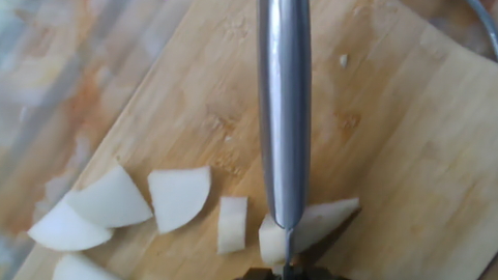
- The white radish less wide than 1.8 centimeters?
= no
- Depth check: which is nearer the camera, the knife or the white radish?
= knife
